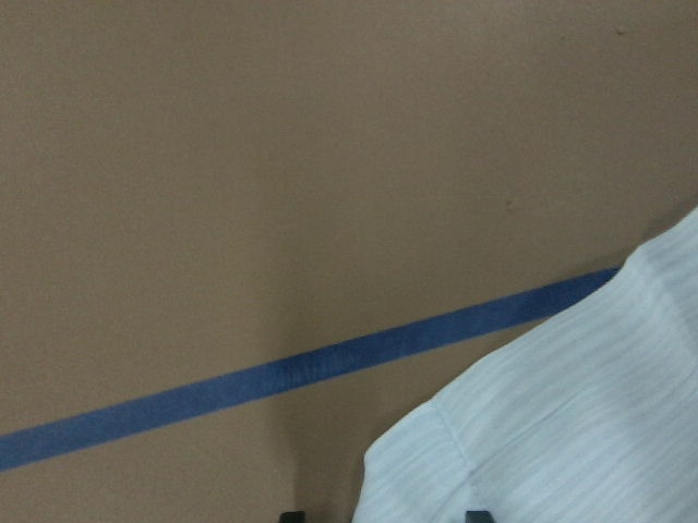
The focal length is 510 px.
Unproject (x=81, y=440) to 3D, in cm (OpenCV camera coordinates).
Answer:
(-8.0, 5.3, 15.2)

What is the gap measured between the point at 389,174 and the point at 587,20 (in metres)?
0.09

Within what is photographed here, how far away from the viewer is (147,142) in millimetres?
155

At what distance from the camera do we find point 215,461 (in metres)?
0.16

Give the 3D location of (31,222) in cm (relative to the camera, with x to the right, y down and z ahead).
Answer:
(-9.5, -1.2, 15.1)

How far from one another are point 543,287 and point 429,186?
0.166 ft

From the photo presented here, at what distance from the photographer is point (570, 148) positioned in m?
0.17

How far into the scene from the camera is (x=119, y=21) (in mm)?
155

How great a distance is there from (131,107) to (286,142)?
0.157 ft

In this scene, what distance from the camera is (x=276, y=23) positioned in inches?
6.29

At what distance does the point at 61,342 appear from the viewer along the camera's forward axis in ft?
0.50

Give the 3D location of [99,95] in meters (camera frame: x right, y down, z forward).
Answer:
(-0.076, -0.051, 0.154)

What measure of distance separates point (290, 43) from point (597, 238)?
0.391ft

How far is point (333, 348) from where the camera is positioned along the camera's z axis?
16.0cm

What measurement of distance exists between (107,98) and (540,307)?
0.15 m

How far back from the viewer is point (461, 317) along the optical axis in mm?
165

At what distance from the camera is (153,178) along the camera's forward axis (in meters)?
0.15

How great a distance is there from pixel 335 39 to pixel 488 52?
0.05 m
